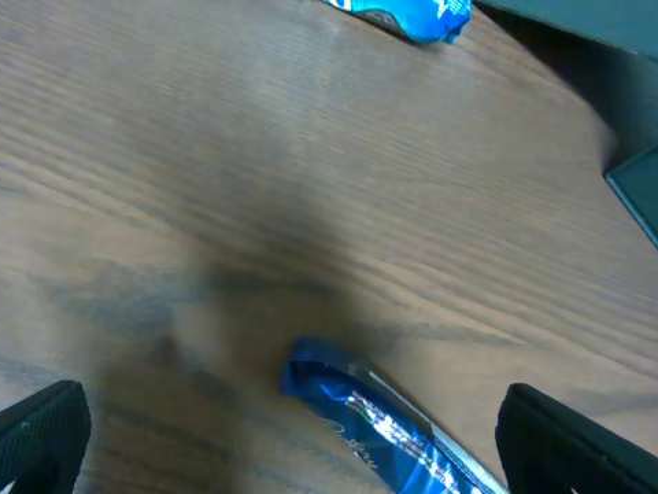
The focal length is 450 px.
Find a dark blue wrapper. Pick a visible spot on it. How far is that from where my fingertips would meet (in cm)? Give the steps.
Where the fingertips would meet: pixel (284, 405), depth ≈ 9.5 cm
Dark blue wrapper: pixel (398, 439), depth ≈ 18.1 cm
Forward = object depth − fingertip depth = 18.1 − 9.5 = 8.6 cm
Right of the fingertips ≈ 4.5 cm
Down from the fingertips ≈ 4.4 cm
Straight-line distance = √(forward² + right² + down²) = √(8.6² + 4.5² + 4.4²) = 10.7 cm
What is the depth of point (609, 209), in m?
0.280
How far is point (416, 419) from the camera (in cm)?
19.4
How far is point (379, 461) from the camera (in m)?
0.185
